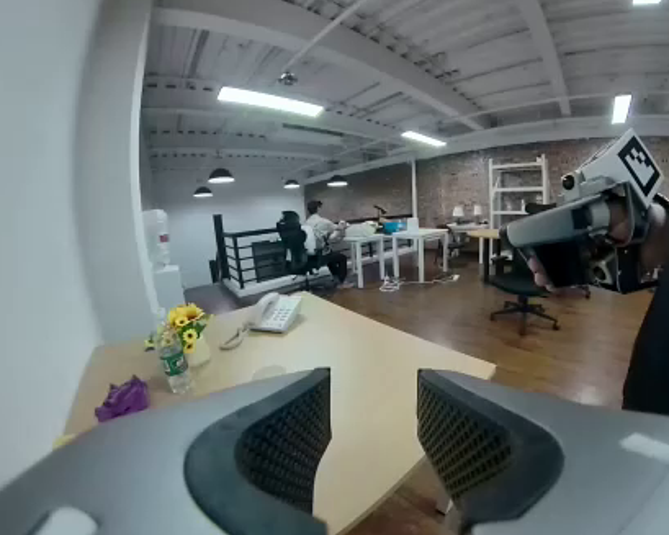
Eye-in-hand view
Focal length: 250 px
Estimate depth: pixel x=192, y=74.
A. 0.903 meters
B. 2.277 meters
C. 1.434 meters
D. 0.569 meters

B

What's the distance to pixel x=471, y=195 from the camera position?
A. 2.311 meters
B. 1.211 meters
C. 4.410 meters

C

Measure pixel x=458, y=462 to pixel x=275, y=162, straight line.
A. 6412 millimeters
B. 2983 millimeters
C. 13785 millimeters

A

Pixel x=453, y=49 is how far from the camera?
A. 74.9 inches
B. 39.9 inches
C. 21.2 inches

A

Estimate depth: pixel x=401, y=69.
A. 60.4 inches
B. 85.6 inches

B

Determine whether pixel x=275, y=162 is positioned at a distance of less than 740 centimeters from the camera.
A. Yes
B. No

A

